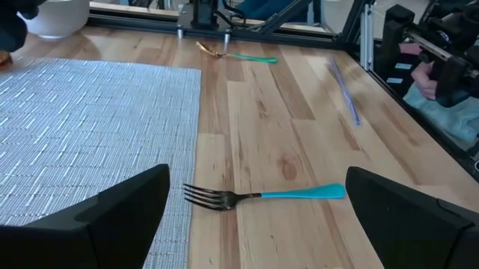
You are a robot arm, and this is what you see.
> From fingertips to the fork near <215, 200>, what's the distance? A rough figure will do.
Roughly 142 millimeters.
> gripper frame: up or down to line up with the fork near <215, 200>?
Down.
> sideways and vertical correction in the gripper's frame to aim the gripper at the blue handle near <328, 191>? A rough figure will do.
Right by 85 millimeters; down by 92 millimeters.
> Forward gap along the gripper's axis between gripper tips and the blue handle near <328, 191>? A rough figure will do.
Roughly 133 millimeters.
